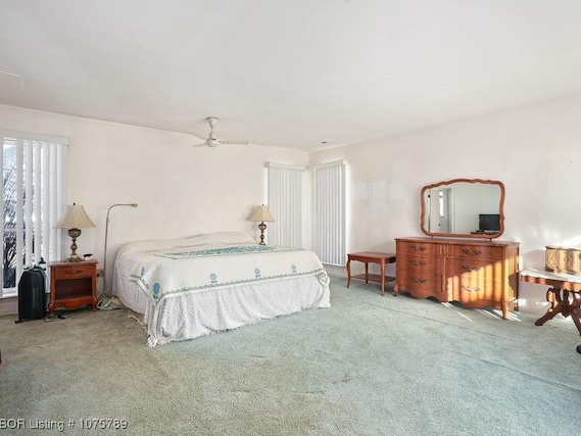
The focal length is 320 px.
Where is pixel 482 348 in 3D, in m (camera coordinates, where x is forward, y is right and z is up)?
(2.72, 1.62, -1.11)

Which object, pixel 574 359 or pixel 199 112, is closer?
pixel 574 359

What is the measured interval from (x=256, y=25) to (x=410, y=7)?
1004 millimetres

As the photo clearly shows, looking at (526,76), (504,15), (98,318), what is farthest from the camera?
(98,318)

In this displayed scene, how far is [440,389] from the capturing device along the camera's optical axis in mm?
2073

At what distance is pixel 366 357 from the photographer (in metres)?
2.56

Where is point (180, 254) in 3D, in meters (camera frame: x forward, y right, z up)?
(3.73, -1.27, -0.42)

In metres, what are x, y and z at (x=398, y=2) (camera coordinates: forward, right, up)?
(1.96, 0.66, 1.31)

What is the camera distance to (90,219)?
432 cm

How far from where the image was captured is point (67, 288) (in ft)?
13.4

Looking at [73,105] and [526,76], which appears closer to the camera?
[526,76]

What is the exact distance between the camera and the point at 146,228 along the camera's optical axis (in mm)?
4810

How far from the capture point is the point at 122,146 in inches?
182

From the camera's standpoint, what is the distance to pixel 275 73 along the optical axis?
2959 millimetres

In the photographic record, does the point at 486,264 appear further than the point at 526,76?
Yes

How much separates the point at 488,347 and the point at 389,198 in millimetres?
2968

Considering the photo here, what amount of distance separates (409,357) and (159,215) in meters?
3.94

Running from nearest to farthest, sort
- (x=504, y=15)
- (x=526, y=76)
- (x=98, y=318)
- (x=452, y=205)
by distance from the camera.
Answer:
(x=504, y=15) < (x=526, y=76) < (x=98, y=318) < (x=452, y=205)

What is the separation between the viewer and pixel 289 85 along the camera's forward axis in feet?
10.6

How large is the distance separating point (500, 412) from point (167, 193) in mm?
4669

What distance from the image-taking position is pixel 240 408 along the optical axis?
74.1 inches

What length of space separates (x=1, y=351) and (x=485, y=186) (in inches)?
211
